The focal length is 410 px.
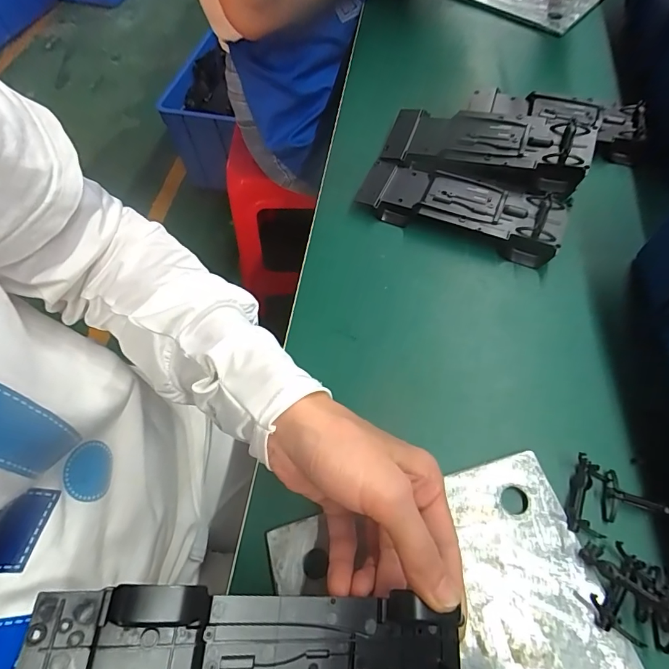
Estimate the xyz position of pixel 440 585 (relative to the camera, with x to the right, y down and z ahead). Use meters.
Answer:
(0.050, 0.118, 0.194)

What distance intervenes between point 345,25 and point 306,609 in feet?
2.401

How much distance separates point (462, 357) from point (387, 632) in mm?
208

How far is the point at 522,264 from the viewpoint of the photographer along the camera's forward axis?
383 millimetres

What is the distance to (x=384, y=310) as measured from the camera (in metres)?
0.368

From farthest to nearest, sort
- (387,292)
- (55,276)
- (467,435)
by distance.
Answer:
1. (387,292)
2. (467,435)
3. (55,276)

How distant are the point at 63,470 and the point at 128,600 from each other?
5.34 inches

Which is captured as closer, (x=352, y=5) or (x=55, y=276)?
(x=55, y=276)

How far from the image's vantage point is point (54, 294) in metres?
0.272

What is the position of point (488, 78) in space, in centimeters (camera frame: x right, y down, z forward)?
(22.5, -37.5, 60.5)

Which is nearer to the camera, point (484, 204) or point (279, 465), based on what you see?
point (279, 465)

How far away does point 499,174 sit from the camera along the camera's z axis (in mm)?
404

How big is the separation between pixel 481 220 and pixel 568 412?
187mm

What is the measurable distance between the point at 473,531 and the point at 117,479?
9.84 inches

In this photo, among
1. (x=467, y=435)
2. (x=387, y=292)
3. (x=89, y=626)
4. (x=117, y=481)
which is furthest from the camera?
(x=387, y=292)

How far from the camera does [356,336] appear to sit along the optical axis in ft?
1.163

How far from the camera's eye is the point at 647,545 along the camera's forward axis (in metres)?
0.285

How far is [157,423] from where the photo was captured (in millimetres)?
379

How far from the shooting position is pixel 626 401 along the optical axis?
393mm

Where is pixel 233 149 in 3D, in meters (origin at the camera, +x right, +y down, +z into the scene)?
(-0.205, -0.376, 0.839)

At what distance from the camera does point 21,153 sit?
20.8cm

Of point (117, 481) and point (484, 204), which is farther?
point (484, 204)

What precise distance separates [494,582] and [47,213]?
0.346m
